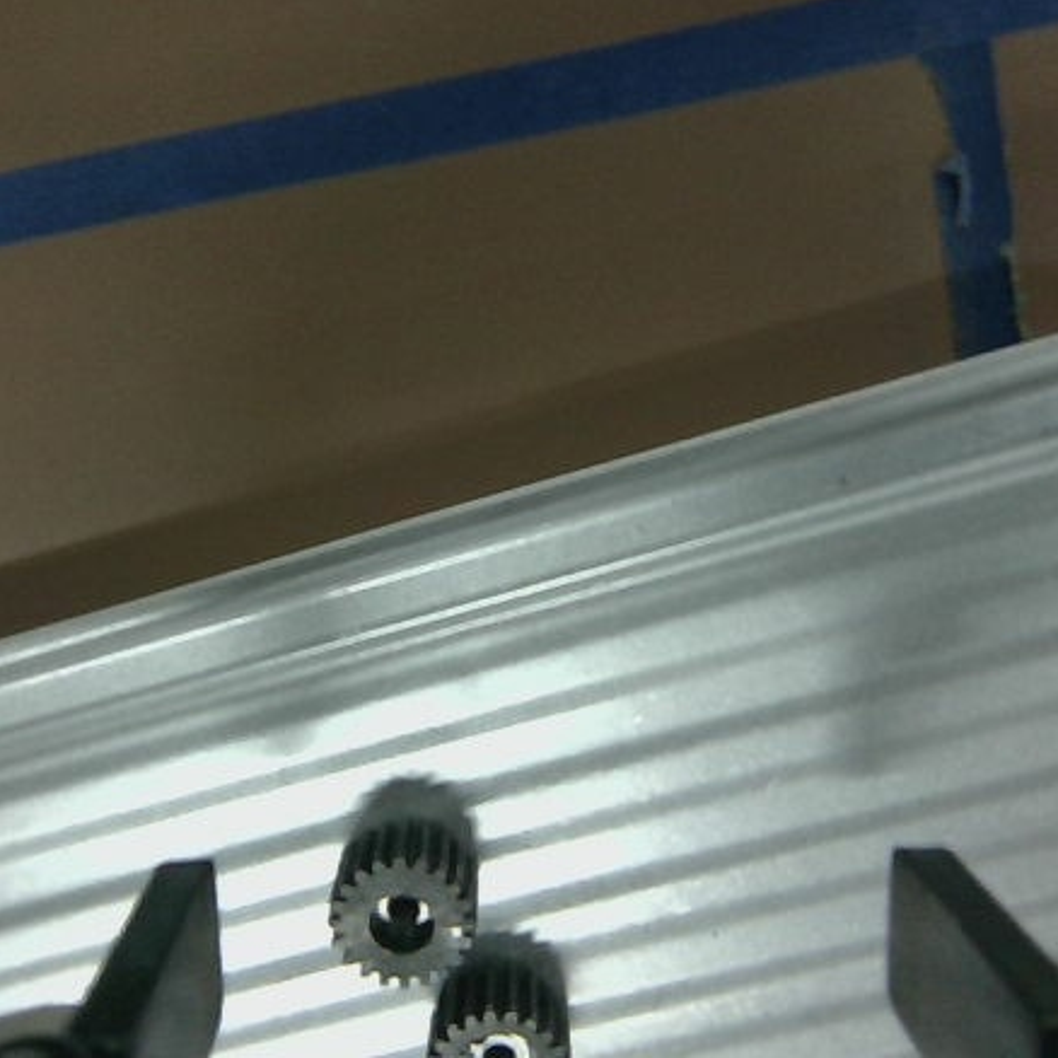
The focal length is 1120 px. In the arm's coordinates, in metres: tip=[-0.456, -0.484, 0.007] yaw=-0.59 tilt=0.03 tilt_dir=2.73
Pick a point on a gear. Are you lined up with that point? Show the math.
Gear: at (498, 1003)
Going straight down, the gripper lands at: (543, 847)
Offset right in the picture ≈ -0.007 m
Offset up in the picture ≈ -0.019 m
Picture right, in the arm's axes = (cos(yaw), sin(yaw)) = (cos(-0.59), sin(-0.59)) = (0.831, -0.556)
Picture up, in the arm's axes = (-sin(yaw), cos(yaw)) = (0.556, 0.831)
Move = offset right * picture right + offset up * picture up = -0.007 * (0.831, -0.556) + (-0.019) * (0.556, 0.831) = (-0.016, -0.012) m
New position = tip + move = (-0.456, -0.484) + (-0.016, -0.012) = (-0.472, -0.496) m
Distance to move = sqrt((-0.016)^2 + (-0.012)^2) = 0.02000 m
Lined up (within 0.02 m)? 0.02000 >= 0.02, so no
